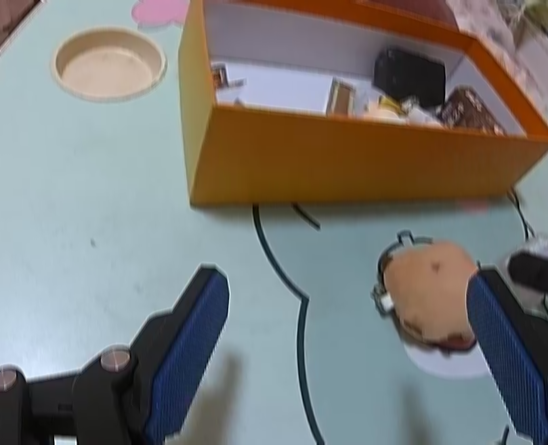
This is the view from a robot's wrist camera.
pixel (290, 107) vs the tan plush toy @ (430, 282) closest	the tan plush toy @ (430, 282)
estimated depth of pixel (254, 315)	18.5 centimeters
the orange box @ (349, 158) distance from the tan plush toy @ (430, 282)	7.1 centimeters
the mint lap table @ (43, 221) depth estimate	17.4 centimeters
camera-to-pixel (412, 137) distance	19.6 centimeters
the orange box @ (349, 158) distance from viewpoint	19.9 centimeters
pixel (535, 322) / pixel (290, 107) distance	21.5 centimeters
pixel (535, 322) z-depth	7.9 centimeters
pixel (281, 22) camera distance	25.8 centimeters
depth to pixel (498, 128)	26.9 centimeters
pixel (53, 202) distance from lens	18.1 centimeters
